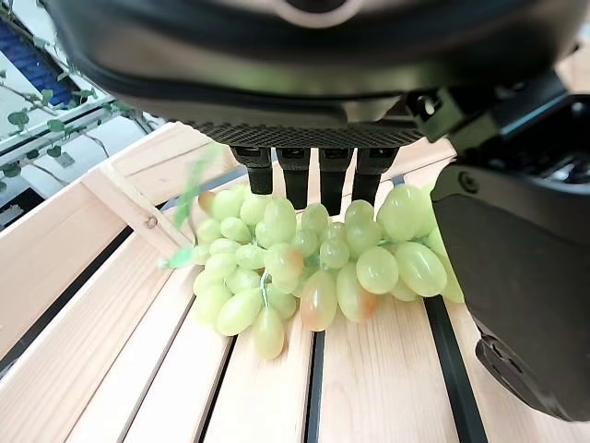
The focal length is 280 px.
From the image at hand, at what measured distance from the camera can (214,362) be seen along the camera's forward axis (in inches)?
7.17

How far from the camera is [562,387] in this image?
61 millimetres

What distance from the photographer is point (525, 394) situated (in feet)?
0.250

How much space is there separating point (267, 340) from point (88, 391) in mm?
175

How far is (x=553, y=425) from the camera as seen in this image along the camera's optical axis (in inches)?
3.53

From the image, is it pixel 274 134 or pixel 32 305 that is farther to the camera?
pixel 32 305

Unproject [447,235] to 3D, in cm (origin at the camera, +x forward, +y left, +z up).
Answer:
(7.2, -3.6, -0.1)

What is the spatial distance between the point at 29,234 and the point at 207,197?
0.535 ft

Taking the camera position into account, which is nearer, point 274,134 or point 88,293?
point 274,134

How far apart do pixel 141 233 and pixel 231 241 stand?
178 mm

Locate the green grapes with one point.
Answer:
(313,263)

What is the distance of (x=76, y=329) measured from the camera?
236 mm

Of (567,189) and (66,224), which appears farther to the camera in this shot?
(66,224)

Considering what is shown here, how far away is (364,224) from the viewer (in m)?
0.151

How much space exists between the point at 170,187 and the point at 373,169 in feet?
0.786

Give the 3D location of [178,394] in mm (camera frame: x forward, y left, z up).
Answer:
(175, 82, -102)

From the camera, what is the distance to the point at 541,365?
0.063 m

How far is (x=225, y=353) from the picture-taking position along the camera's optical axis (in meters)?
0.185
